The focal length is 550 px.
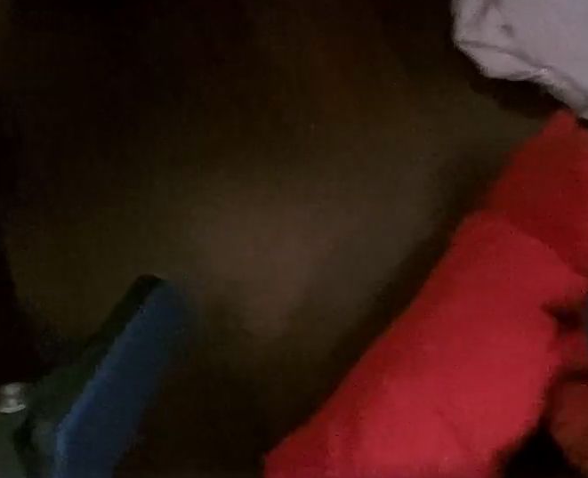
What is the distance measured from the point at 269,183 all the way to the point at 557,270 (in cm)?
9.5

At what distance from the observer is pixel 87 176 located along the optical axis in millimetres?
174

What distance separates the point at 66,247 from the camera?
169mm

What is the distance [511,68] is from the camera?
0.182m

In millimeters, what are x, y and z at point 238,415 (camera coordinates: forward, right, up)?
(169, -19, -57)

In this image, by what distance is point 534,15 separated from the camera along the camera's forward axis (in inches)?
6.83

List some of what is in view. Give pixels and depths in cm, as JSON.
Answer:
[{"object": "drawer", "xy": [308, 95], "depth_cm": 18.5}]

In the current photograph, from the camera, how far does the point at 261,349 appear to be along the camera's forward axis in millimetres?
172

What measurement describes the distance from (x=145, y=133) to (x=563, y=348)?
0.485 feet

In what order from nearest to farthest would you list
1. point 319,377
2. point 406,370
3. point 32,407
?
point 32,407 < point 406,370 < point 319,377

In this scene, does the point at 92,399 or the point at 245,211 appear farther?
the point at 245,211

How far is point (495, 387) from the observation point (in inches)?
5.41

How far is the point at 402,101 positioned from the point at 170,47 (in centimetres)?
8.6

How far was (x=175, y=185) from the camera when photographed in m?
0.177

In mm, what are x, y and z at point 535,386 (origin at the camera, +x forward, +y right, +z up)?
(137, 64, -43)

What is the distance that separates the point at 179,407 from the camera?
0.168 m

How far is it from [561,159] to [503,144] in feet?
0.114

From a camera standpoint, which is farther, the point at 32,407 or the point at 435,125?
the point at 435,125
